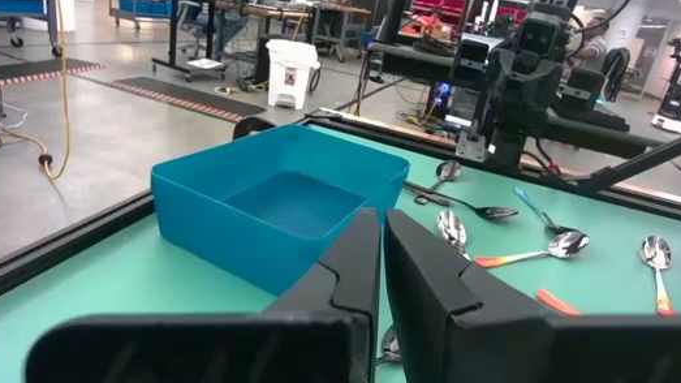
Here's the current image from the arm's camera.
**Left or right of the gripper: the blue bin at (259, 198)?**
Left.

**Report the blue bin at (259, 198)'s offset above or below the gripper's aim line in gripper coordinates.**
Down by 7 inches.

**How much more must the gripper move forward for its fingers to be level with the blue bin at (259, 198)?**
14 inches.

